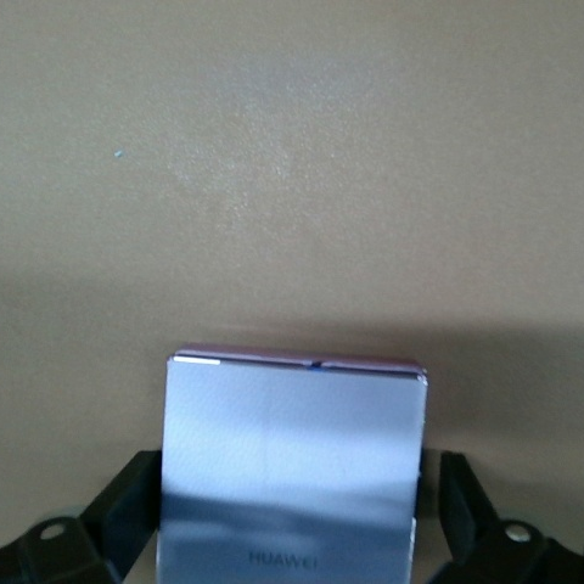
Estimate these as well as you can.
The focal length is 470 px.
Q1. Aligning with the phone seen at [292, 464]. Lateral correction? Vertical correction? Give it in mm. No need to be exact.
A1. 2 mm to the left; 15 mm up

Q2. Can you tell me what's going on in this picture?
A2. A shiny phone lies on a plain tan surface, with a black gripper finger on either side of it.

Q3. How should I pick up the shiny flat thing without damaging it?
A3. Grip it gently by its side edges, so the glossy surface doesn't get scratched or dropped.

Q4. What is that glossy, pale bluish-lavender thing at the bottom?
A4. It looks like a Huawei phone, going by its shape and the brand name on it.

